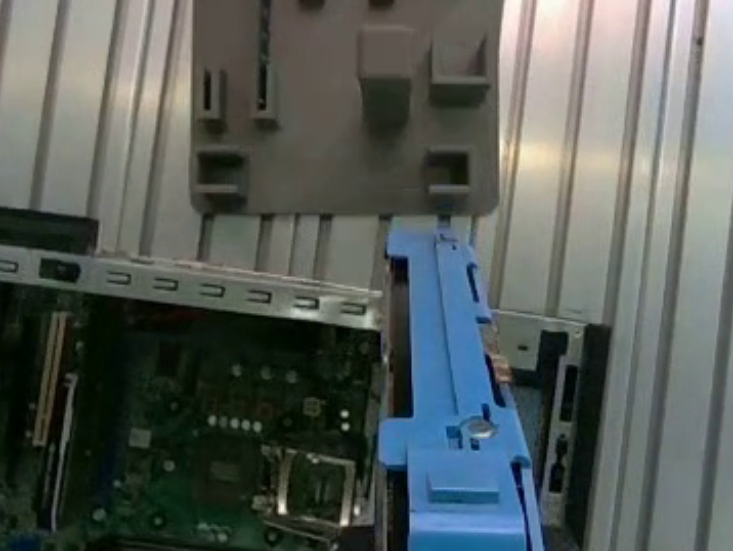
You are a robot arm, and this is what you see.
Input: How far is the surface at (x=267, y=58) from where the picture was taken in centimetres?
Output: around 53.9cm
Input: the camera and the surface at (x=688, y=164) less than 34cm apart? Reply YES or NO.
Output: NO
Input: Report the point-to-point distance between the surface at (x=267, y=58) and the surface at (x=240, y=216). (Unit: centimetres)
Output: around 10.7cm
Input: I want to know how far the surface at (x=95, y=214) is from the camera. (Unit: centimetres)
Output: around 56.0cm
Input: How far does the surface at (x=269, y=513) lie from the point of view of this shot in centimetres?
Output: around 53.0cm
